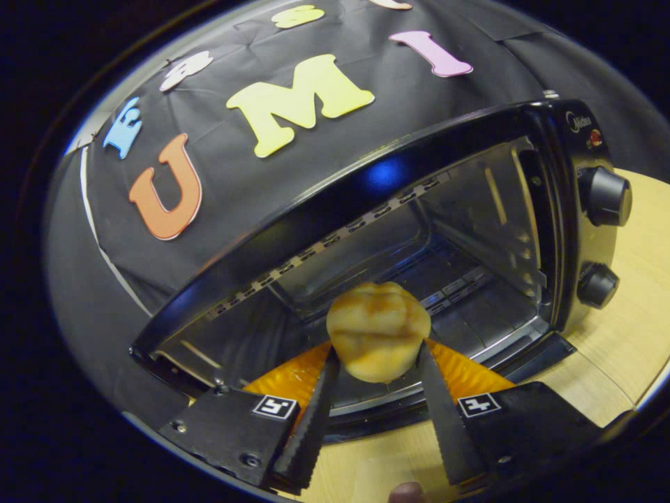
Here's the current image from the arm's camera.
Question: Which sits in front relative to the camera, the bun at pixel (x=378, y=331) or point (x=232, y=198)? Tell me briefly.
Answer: The bun at pixel (x=378, y=331) is closer to the camera.

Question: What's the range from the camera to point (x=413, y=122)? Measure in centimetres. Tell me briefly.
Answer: Estimated at 45.5 centimeters.

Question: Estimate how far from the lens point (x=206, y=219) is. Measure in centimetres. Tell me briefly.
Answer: Estimated at 55.7 centimeters.

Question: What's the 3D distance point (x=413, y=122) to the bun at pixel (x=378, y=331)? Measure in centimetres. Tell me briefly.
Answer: About 56.9 centimeters apart.

